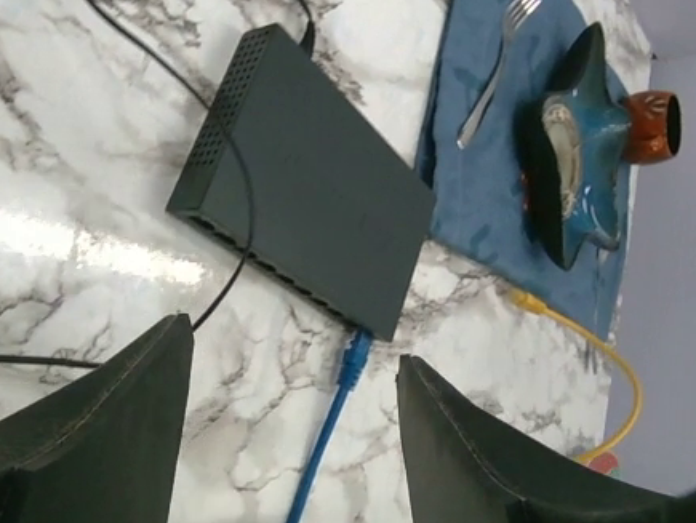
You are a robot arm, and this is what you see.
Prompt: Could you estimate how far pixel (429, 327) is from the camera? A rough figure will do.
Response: ~18 inches

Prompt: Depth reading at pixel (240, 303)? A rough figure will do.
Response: ~12 inches

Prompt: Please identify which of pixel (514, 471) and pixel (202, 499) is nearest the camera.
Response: pixel (514, 471)

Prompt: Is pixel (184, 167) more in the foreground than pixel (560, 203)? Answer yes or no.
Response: yes

